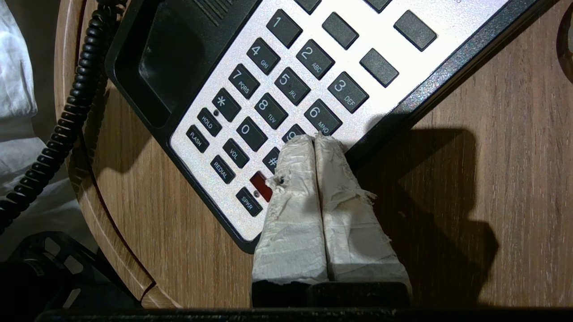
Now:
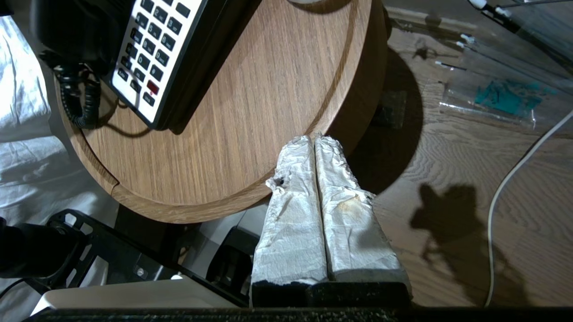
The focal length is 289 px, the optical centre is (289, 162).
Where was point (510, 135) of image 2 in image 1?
out of view
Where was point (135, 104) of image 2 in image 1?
[215, 199]
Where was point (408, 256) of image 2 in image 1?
hidden
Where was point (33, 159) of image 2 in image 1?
[5, 171]
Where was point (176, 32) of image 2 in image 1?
[355, 109]
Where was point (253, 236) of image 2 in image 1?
hidden
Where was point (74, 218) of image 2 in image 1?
[57, 247]
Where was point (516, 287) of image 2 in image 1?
out of view
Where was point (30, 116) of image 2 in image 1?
[5, 116]
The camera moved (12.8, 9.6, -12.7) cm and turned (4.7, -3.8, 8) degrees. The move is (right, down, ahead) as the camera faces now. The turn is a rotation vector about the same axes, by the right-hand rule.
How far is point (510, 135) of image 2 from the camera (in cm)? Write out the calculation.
Match in image 1: out of view, so can't triangulate
Estimated depth ≈ 67.3 cm
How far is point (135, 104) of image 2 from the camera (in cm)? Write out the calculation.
Match in image 1: (215, 199)
Lens distortion: small
With the camera's turn undone = (215, 199) rotated by (-4.7, 3.8, -8) degrees = (242, 231)
Parallax in y = 231 - 104 = 127 px
Pixels from centre = 231 - 162 = 69 px
Depth = (focal length * move down - pixels from centre * move ahead) / parallax = (289 * 9.6 - 69 * (-12.7)) / 127 = (2774.4 - (-876.3)) / 127 = 3650.7 / 127 = 28.7 cm
